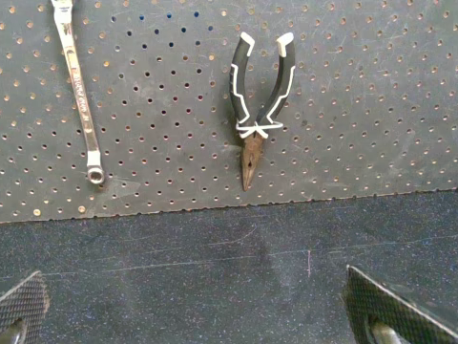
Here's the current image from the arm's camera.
<question>In the gripper frame, what is the left/right and up/down move toward the wrench at pixel 65,33? I need it in inches.</question>
<answer>4.9 inches to the left, 2.5 inches up</answer>
<question>Is the gripper pointing at the pliers at pixel 252,127 tightly enough, meaning within 1 inch? Reply YES or NO.</question>
<answer>NO</answer>
<question>In the direction the fingers point, how far is the pliers at pixel 252,127 ahead of the jaws? I need it in inches.</question>
<answer>approx. 9.1 inches</answer>
<question>How much do the fingers need to go left or right to get in line with the pegboard at pixel 387,116? I need it in inches.</question>
<answer>8.0 inches to the right</answer>
<question>Give the along-axis distance from the fingertip plane to the pegboard at pixel 387,116. I need it in inches.</question>
<answer>approx. 10.7 inches</answer>
